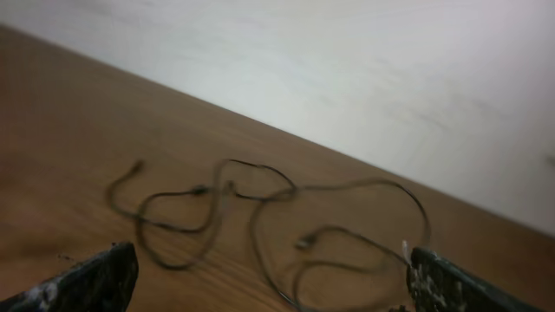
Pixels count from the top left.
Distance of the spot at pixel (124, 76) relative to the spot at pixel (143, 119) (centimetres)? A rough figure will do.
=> That's roughly 24 centimetres.
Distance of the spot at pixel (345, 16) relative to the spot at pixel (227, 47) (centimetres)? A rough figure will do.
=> That's roughly 25 centimetres.
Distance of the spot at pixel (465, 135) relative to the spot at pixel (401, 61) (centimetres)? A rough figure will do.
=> That's roughly 19 centimetres.
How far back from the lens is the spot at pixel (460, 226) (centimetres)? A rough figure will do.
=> I'd estimate 49 centimetres.
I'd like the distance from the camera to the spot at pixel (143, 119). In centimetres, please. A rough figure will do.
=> 52 centimetres from the camera.
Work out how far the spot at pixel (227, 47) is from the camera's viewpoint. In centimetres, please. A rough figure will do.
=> Approximately 62 centimetres.
